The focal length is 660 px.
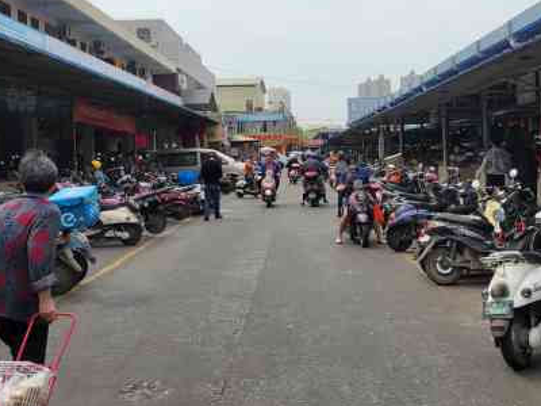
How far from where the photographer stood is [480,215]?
9.31m

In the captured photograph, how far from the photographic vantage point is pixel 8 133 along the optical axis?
2510 centimetres

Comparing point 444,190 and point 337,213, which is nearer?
point 444,190

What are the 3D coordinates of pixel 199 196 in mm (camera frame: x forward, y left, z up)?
(17380, 1789, 178)

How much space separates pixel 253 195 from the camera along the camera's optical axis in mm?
25723

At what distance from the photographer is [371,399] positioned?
4.53 m

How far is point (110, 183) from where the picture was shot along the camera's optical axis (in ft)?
63.9

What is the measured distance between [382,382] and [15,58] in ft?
41.6

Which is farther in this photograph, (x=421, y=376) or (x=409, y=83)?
(x=409, y=83)

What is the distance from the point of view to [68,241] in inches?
327

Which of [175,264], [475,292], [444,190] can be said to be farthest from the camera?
[444,190]

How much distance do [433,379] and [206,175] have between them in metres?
11.8

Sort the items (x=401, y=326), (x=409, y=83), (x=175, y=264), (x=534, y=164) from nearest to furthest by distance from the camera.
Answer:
(x=401, y=326)
(x=175, y=264)
(x=534, y=164)
(x=409, y=83)

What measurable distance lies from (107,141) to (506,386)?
32.6 metres

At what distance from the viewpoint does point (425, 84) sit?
19.2 m

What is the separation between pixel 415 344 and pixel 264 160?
1730cm

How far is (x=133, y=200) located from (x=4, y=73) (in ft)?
19.0

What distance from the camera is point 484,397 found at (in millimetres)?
4522

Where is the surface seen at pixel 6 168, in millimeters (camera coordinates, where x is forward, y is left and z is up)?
(24969, 9374, 1296)

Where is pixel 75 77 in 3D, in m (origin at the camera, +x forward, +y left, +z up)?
(18.89, 5.37, 3.50)

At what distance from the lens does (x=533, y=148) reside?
1638 cm

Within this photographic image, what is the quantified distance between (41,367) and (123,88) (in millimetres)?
19505
